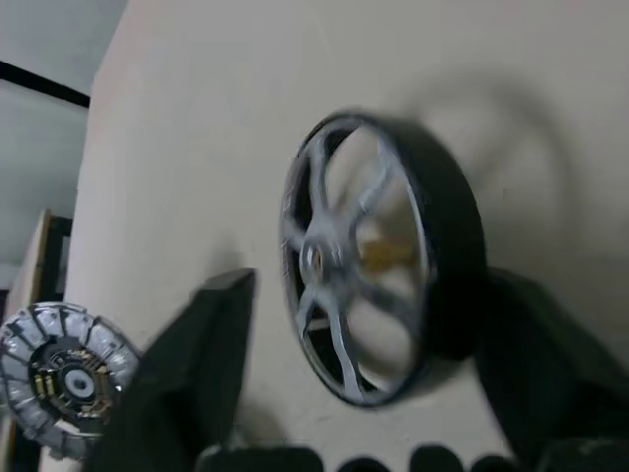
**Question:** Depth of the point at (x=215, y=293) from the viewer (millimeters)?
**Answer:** Somewhere near 81 millimeters.

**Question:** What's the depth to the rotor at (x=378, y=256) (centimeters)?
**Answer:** About 10.8 centimeters from the camera.

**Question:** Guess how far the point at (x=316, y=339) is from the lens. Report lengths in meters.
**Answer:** Somewhere near 0.128 meters.

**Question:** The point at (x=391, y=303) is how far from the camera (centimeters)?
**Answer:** Approximately 9.1 centimeters.

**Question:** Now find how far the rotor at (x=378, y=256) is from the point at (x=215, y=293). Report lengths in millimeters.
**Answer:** roughly 47 millimeters

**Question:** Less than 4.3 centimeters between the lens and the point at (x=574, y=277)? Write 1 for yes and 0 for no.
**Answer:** 0

